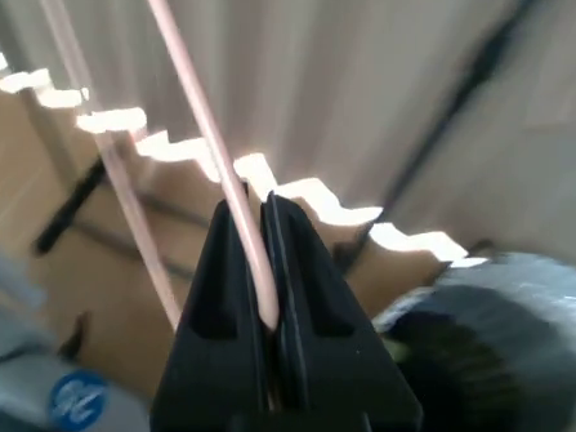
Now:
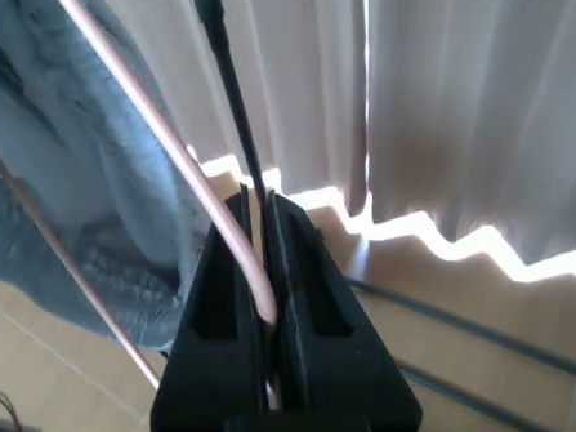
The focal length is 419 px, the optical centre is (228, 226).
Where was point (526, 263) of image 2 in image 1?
[278, 184]
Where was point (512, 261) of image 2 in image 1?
[267, 182]
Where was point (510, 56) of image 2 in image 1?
out of view
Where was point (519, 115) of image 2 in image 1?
[253, 49]
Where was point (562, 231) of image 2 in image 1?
[293, 157]
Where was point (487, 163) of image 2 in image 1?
[238, 91]
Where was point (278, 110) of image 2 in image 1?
[67, 19]
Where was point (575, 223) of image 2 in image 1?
[300, 151]
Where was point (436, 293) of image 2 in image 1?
[204, 208]
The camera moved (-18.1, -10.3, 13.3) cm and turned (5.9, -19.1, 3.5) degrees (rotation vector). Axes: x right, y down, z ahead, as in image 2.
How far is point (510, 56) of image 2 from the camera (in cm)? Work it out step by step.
In image 1: out of view, so can't triangulate
Estimated depth ≈ 64.0 cm
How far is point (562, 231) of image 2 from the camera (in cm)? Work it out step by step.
In image 1: (293, 157)
Lens distortion: too large to triangulate
Estimated depth ≈ 86.2 cm
